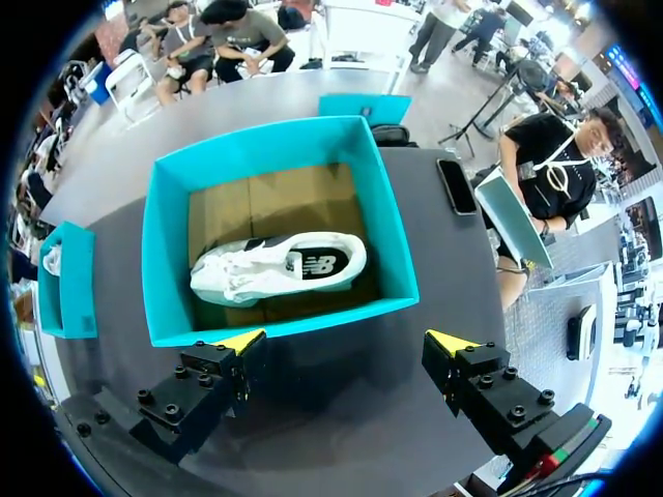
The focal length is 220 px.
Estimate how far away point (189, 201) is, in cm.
36.4
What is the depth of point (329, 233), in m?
0.31
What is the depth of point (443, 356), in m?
0.08
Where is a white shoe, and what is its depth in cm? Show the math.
Location: (281, 267)
Endpoints: (274, 238), (282, 296)
Size in pixels = sqrt((282 - 274)^2 + (296 - 238)^2) = 59 px
Actual size ≈ 8.0 cm
Depth = focal length * actual size / size in pixels = 220 * 8.0 / 59 = 29.8 cm
